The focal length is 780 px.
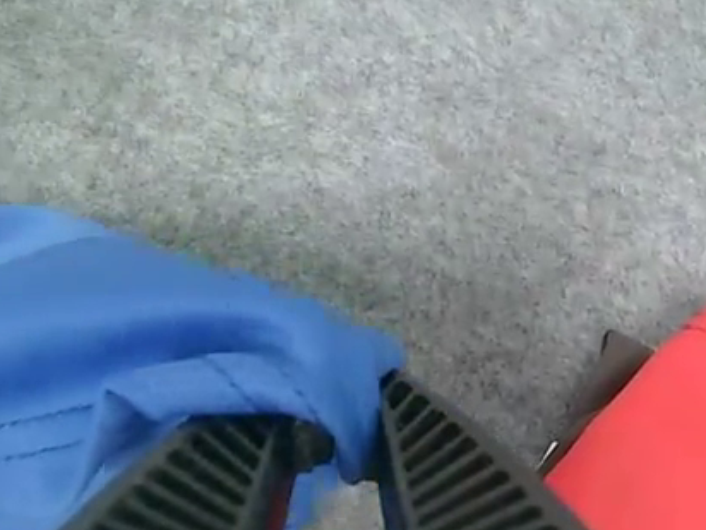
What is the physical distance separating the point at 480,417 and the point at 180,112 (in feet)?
0.525

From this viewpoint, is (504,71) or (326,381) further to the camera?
(504,71)

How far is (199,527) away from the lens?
95 millimetres

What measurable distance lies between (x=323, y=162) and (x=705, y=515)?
179 millimetres

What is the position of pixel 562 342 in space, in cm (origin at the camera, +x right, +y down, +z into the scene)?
(8.3, 3.1, 30.7)

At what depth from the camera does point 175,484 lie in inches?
3.97

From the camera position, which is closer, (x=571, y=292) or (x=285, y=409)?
(x=285, y=409)

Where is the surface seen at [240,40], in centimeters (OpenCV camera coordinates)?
(-4.4, -8.9, 30.6)

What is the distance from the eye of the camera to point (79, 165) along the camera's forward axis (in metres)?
0.278

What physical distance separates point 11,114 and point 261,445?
0.210 metres

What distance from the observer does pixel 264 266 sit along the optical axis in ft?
0.935

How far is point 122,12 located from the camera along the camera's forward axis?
297 millimetres

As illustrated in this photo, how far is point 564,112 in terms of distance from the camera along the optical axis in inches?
13.29

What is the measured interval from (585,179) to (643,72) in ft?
0.221

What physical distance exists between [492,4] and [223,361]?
27.2 cm

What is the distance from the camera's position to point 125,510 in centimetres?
9.4

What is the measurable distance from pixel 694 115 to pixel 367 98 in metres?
0.159

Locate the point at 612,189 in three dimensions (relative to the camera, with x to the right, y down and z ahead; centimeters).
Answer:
(11.2, -3.3, 33.3)

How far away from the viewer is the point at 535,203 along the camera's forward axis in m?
0.322

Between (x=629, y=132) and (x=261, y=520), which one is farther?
(x=629, y=132)

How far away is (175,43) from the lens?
29.9 cm
